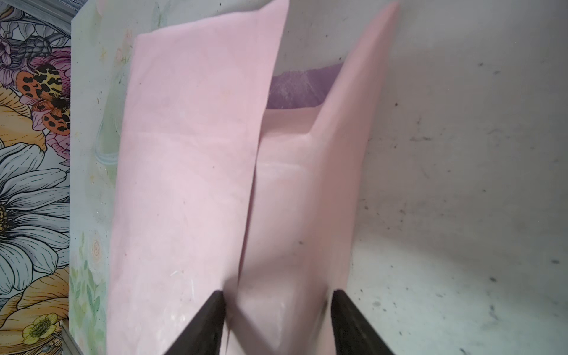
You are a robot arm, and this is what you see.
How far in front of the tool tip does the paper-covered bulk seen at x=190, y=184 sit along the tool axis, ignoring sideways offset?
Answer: ~1.1 inches
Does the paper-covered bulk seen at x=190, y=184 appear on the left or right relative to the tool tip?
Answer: Left
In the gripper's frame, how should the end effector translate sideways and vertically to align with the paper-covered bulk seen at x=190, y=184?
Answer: 1.7 inches to the left and 1.7 inches up
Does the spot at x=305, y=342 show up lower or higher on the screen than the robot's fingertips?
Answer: Lower
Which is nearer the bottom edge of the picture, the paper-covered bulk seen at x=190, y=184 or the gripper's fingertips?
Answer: The gripper's fingertips
